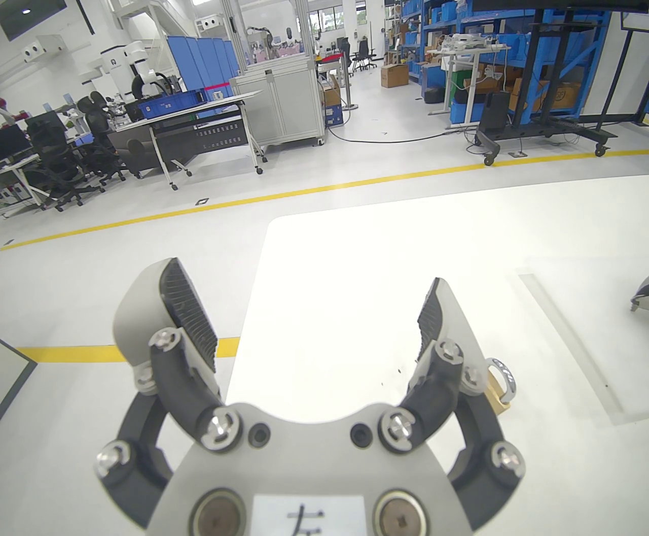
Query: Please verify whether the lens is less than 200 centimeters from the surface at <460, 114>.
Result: no
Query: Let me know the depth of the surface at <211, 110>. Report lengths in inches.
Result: 98.3 inches
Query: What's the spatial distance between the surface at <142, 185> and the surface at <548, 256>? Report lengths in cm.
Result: 390.7 centimeters
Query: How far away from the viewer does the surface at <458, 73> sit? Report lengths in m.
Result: 2.645 meters
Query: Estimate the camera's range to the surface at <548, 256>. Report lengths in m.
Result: 0.341 meters
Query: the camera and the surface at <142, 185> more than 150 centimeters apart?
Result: yes
